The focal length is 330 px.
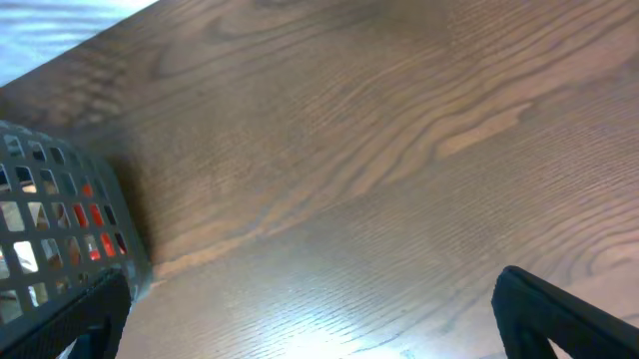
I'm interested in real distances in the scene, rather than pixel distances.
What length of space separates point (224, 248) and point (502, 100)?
0.376 metres

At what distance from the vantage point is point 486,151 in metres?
0.367

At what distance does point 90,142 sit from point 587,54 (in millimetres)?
628

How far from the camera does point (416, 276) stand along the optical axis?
0.370 meters

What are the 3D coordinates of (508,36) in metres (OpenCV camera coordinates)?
(0.222, -0.164, 0.371)

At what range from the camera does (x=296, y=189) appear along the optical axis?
39.8cm

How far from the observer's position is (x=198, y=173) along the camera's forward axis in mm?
419

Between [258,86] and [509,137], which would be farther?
[258,86]

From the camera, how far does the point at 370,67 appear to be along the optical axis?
39.3cm

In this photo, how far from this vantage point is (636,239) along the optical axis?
338mm

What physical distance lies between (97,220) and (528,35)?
1.743 ft

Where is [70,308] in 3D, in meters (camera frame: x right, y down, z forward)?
(-0.053, 0.028, 0.069)

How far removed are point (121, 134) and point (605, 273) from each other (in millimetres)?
604

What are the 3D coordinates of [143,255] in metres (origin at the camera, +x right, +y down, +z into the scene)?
(-0.221, 0.099, 0.410)

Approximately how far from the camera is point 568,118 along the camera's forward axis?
0.355m

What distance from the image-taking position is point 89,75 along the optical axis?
0.453 m

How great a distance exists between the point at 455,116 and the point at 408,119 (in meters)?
0.053

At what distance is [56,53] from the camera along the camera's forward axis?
46.0cm

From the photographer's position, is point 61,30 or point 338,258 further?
point 61,30

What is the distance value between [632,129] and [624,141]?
15 millimetres

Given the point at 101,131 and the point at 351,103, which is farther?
the point at 101,131
